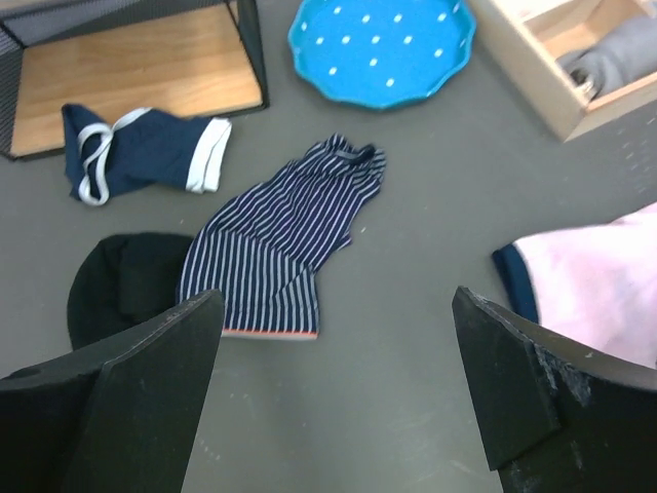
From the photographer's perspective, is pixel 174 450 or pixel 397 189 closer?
pixel 174 450

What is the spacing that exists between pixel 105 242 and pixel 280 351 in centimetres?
16.8

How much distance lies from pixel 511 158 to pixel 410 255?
140 millimetres

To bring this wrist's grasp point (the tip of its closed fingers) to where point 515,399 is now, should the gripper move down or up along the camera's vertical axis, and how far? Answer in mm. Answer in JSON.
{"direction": "down", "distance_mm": 18}

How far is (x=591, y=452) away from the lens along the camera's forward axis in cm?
6.8

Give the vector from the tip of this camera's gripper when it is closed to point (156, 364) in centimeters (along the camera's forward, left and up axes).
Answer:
(-5.3, 4.4, -0.9)

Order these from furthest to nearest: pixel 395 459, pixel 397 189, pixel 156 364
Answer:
pixel 397 189 > pixel 395 459 > pixel 156 364

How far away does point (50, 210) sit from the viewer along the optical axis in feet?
1.392

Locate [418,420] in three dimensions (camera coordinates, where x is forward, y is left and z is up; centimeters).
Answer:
(32.2, -6.8, -14.0)

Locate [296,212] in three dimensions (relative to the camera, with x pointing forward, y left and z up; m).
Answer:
(0.378, 0.035, 0.033)

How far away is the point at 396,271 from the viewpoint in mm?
363

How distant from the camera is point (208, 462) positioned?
0.327 metres

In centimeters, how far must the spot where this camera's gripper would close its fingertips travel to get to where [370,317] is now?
21.0

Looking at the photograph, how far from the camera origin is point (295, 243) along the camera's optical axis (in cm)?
36.7

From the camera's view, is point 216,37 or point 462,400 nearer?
point 462,400

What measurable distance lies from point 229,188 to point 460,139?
238 mm

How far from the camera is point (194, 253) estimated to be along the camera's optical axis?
1.143ft

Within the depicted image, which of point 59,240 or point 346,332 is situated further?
point 59,240

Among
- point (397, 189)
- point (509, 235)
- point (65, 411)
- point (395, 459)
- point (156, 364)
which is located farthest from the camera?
point (397, 189)

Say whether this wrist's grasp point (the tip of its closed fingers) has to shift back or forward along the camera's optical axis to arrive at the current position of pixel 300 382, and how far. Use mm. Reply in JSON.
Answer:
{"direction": "forward", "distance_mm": 191}

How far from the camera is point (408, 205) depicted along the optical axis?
383 mm

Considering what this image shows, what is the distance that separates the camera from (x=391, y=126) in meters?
0.413

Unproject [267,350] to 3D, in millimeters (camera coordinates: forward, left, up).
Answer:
(352, 58, -91)

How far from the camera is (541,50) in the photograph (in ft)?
1.197

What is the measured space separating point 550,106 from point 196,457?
0.450 meters

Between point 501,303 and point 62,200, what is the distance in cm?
45.5

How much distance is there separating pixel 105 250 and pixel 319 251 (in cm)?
17.5
